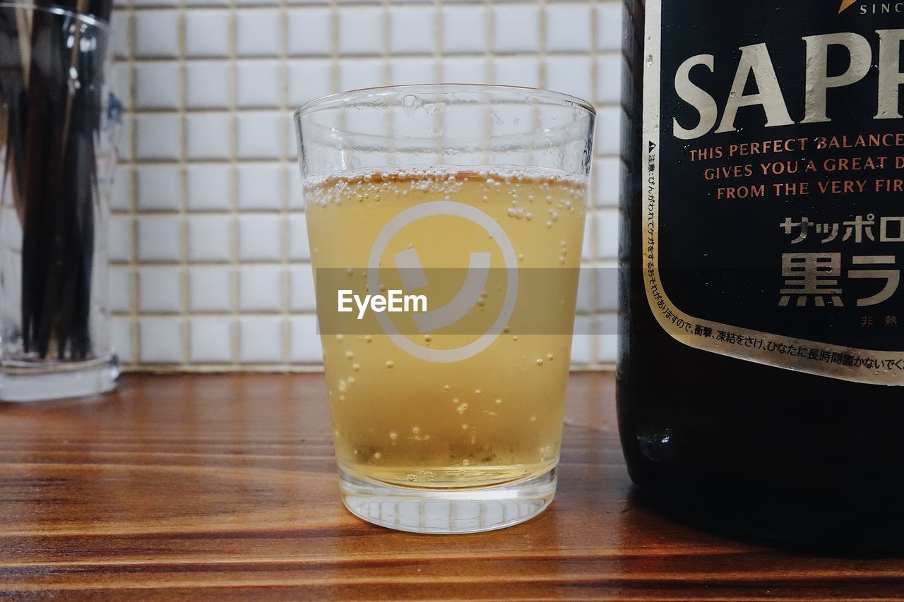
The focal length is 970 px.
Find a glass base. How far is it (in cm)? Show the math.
Position in the image: (448, 505)
Edges: (346, 505), (549, 504)
Apparent size = sqrt((549 - 346)^2 + (505 - 504)^2) = 203 px
Actual size ≈ 4.1 cm
Depth = focal length * actual size / apparent size = 970 * 4.1 / 203 = 19.6 cm
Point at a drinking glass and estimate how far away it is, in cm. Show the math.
Position in the image: (472, 279)
Edges: (446, 84), (446, 533)
Apparent size = 533 - 84 = 449 px
Actual size ≈ 9.2 cm
Depth = focal length * actual size / apparent size = 970 * 9.2 / 449 = 19.9 cm
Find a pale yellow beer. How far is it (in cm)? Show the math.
Position in the image: (478, 388)
Edges: (445, 485), (451, 171)
Apparent size = sqrt((451 - 445)^2 + (485 - 171)^2) = 314 px
Actual size ≈ 6.4 cm
Depth = focal length * actual size / apparent size = 970 * 6.4 / 314 = 19.8 cm
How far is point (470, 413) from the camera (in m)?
0.196
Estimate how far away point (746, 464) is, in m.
0.190
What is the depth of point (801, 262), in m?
0.183
